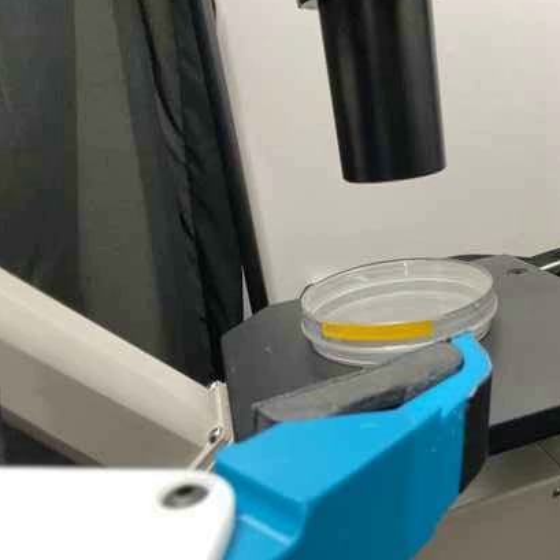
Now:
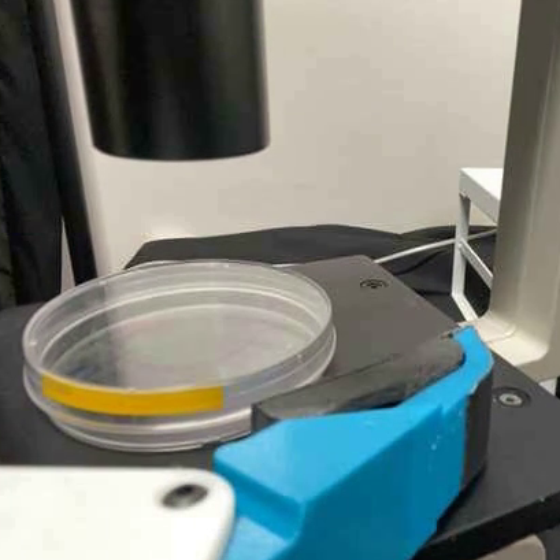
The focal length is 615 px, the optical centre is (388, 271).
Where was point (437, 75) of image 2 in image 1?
[554, 110]
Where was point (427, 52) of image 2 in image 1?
[543, 91]
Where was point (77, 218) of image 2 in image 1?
[254, 271]
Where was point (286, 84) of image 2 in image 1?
hidden
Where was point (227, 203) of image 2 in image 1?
[374, 247]
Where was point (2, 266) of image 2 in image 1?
[200, 316]
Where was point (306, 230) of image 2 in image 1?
hidden
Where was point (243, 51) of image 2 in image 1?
[427, 105]
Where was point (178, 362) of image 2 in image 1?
[395, 310]
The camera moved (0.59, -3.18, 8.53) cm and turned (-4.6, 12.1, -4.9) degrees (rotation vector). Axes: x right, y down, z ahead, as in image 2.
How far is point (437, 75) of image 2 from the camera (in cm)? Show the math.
Same point in image 1: (554, 110)
Lens distortion: small
Corrected for the turn = (554, 110) rotated by (4.6, -12.1, 4.9) degrees = (438, 72)
Disparity in y = 72 − 75 = -3 px, too small to triangulate
Estimated depth ≈ 90.0 cm
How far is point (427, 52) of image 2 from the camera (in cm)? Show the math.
Same point in image 1: (543, 91)
Lens distortion: small
Corrected for the turn = (543, 91) rotated by (4.6, -12.1, 4.9) degrees = (429, 51)
Disparity in x = 429 − 427 = 2 px, too small to triangulate
Estimated depth ≈ 88.5 cm
